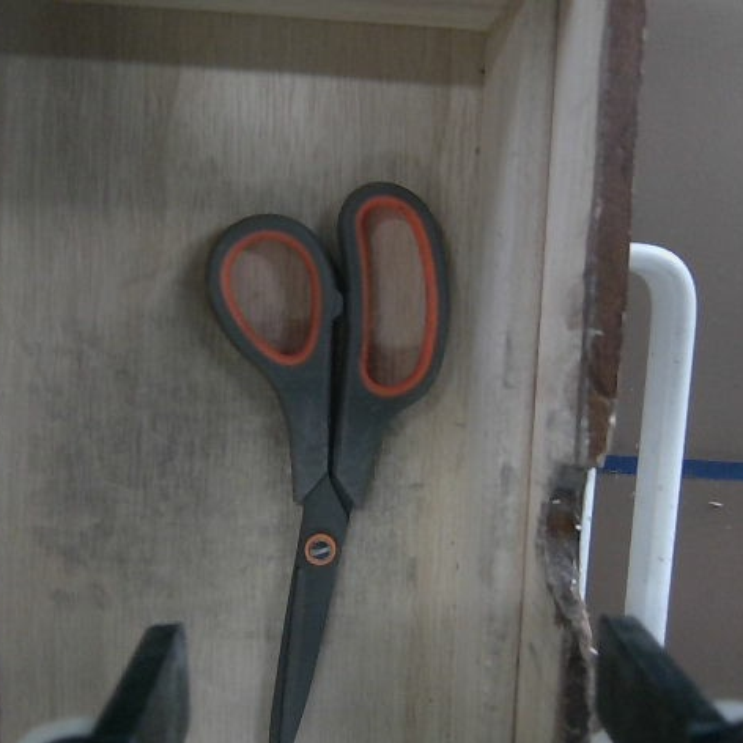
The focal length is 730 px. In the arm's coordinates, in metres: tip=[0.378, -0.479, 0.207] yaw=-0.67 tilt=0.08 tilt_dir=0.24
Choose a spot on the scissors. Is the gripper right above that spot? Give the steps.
Scissors: at (332, 392)
Spot straight below the gripper: (359, 539)
Gap right in the image ≈ -0.008 m
Gap up in the image ≈ 0.051 m
Image right, in the arm's axes = (cos(yaw), sin(yaw)) = (cos(-0.67), sin(-0.67)) = (0.784, -0.621)
Image up, in the arm's axes = (-sin(yaw), cos(yaw)) = (0.621, 0.784)
Move = gap right × image right + gap up × image up = -0.008 × (0.784, -0.621) + 0.051 × (0.621, 0.784) = (0.025, 0.045) m
Goal = tip + move = (0.378, -0.479) + (0.025, 0.045) = (0.403, -0.434) m
Length of the move = √(0.025² + 0.045²) = 0.051 m
Lined up (within 0.02 m)? 0.051 ≥ 0.02, so no
